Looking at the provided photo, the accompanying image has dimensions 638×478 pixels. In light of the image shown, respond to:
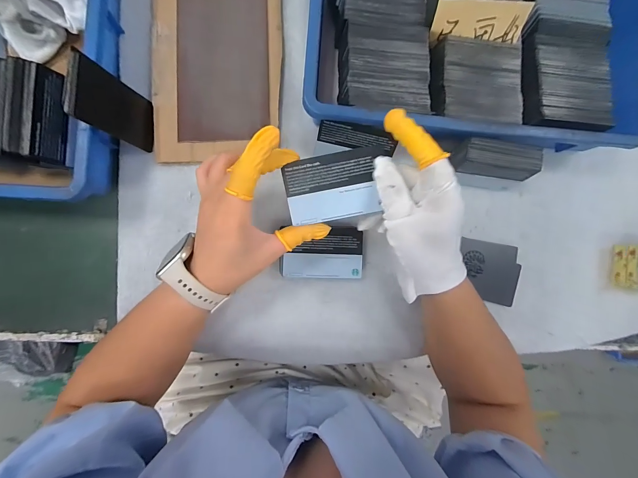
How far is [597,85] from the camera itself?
311mm

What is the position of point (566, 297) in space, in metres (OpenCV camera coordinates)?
(0.309, 0.073, 0.367)

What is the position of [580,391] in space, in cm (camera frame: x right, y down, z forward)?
(105.8, 61.8, 118.9)

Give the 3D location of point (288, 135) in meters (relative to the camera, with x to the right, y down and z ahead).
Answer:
(-0.035, -0.119, 0.338)

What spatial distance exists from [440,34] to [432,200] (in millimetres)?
200

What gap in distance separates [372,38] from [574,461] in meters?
1.729

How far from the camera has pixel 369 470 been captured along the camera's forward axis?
0.226 metres

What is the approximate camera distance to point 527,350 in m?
0.350

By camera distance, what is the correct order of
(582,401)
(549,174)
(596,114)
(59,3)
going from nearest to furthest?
1. (59,3)
2. (596,114)
3. (549,174)
4. (582,401)

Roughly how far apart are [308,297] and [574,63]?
0.380 m

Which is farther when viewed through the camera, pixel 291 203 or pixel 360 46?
pixel 360 46

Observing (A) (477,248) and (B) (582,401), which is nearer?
(A) (477,248)

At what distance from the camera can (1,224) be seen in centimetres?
30.4

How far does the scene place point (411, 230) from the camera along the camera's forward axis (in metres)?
0.229

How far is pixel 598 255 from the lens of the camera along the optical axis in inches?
14.91

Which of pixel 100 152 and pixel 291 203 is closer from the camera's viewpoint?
pixel 291 203

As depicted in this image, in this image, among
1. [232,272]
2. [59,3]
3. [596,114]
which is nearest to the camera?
[232,272]

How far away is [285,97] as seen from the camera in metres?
0.337

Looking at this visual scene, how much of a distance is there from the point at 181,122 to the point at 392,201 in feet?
0.791

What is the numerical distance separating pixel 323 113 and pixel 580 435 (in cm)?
166.7

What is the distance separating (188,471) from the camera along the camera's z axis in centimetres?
21.5

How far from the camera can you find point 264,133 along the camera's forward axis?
0.202m

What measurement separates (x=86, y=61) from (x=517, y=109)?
1.332 feet
